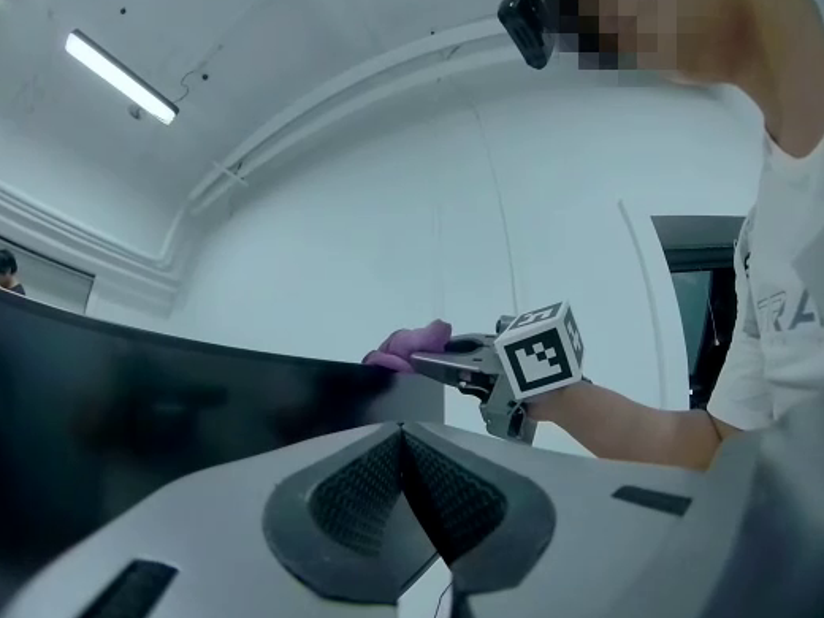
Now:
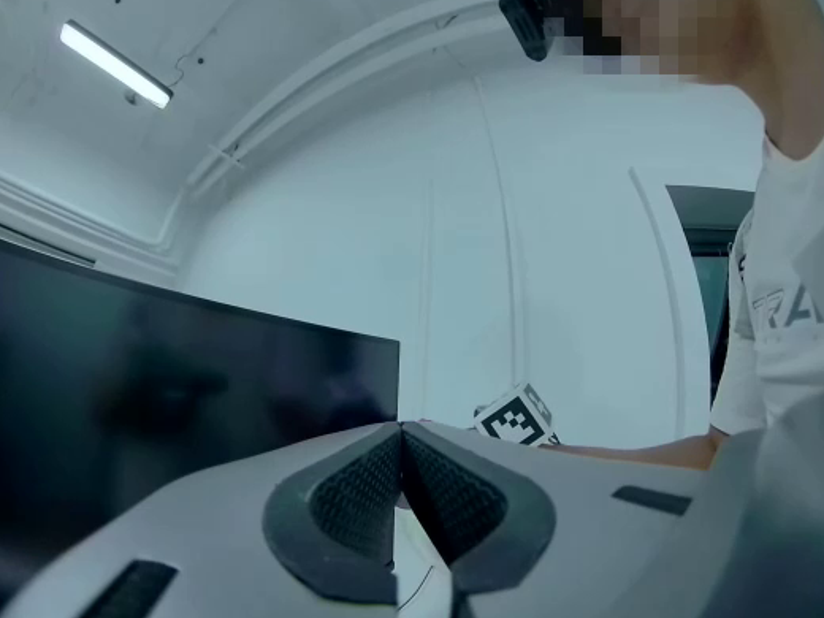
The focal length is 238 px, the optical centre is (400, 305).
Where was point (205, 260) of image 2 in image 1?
[206, 277]
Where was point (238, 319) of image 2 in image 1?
[358, 374]
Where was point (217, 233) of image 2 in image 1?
[220, 249]
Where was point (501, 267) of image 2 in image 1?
[506, 292]
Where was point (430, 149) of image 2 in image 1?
[436, 178]
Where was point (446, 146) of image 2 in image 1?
[451, 175]
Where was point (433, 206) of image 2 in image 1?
[442, 234]
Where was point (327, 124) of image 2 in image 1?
[331, 145]
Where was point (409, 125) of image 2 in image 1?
[415, 152]
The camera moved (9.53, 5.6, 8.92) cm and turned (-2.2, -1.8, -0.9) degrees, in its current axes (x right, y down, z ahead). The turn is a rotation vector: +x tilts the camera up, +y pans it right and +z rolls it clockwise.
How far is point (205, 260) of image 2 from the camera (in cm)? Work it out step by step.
Same point in image 1: (206, 277)
Lens distortion: too large to triangulate
Depth ≈ 212.1 cm
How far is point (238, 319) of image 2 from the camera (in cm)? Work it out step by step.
Same point in image 1: (358, 374)
Lens distortion: too large to triangulate
Depth ≈ 17.8 cm
